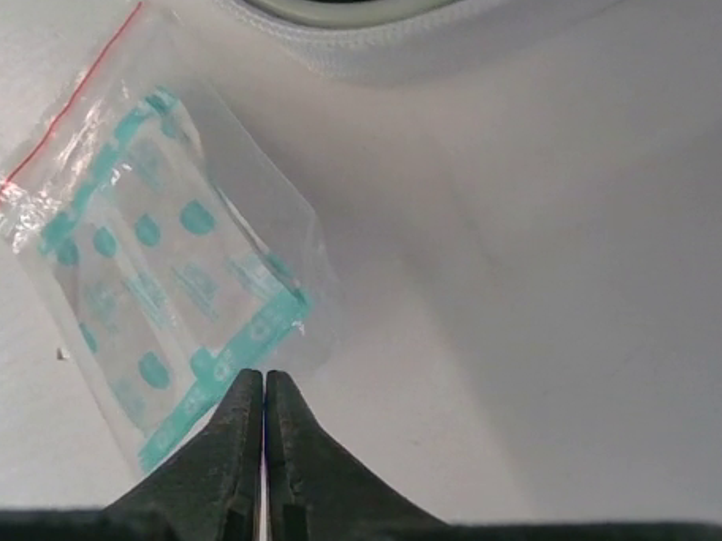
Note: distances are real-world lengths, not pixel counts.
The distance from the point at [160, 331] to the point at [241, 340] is 1.1 inches.
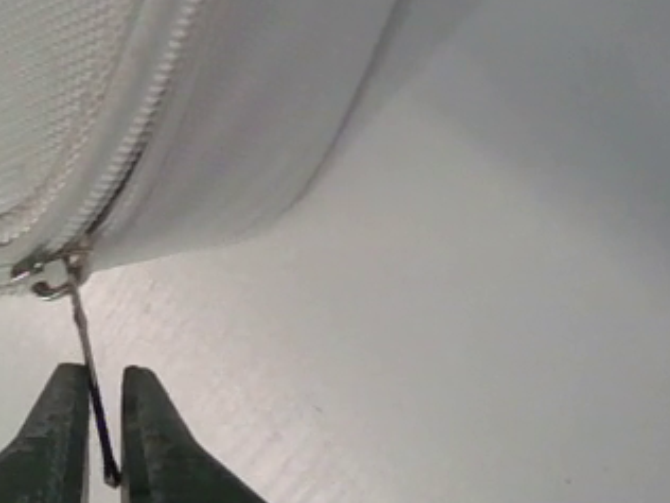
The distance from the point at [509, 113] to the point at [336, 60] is 1.5 inches.
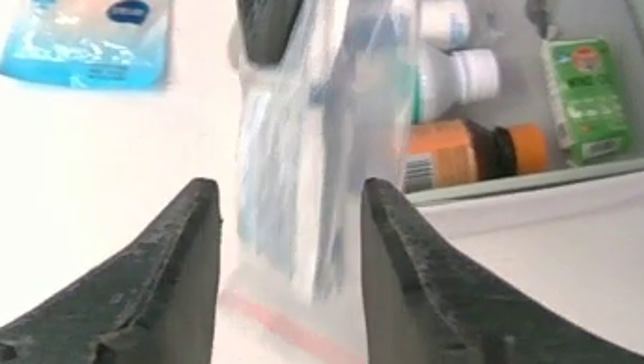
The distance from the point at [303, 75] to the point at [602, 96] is 11.3 inches.
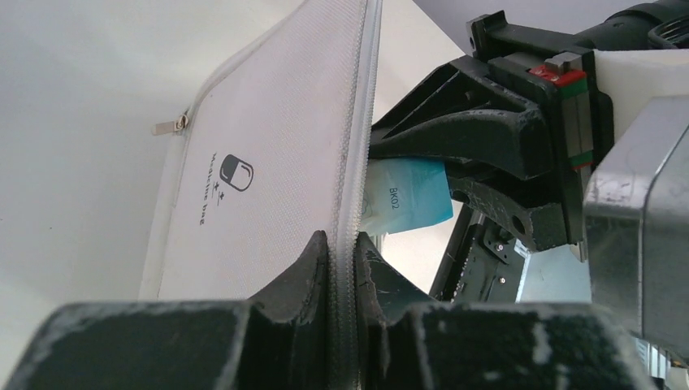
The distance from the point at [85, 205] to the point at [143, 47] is 7.7 inches.
